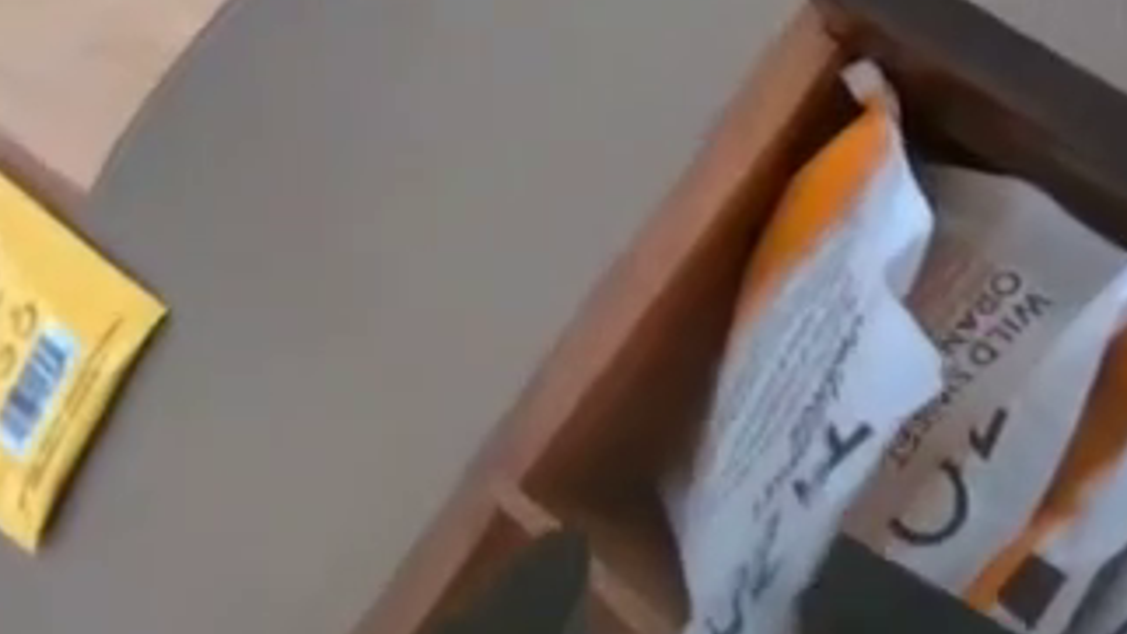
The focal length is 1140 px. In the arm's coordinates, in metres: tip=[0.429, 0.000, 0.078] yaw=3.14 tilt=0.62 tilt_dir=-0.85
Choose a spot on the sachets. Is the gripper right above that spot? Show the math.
Sachets: pixel (957, 506)
Spot straight below the gripper: (732, 571)
Offset right in the picture ≈ 0.021 m
Offset up in the picture ≈ 0.007 m
Picture right, in the arm's axes = (cos(yaw), sin(yaw)) = (cos(3.14), sin(3.14)) = (-1.000, 0.002)
Picture up, in the arm's axes = (-sin(yaw), cos(yaw)) = (-0.002, -1.000)
Move = offset right × picture right + offset up × picture up = 0.021 × (-1.000, 0.002) + 0.007 × (-0.002, -1.000) = (-0.021, -0.007) m
Target = tip + move = (0.429, 0.000) + (-0.021, -0.007) = (0.408, -0.007) m
Length of the move = √((-0.021)² + (-0.007)²) = 0.022 m
Lined up (within 0.02 m)? 0.022 ≥ 0.02, so no
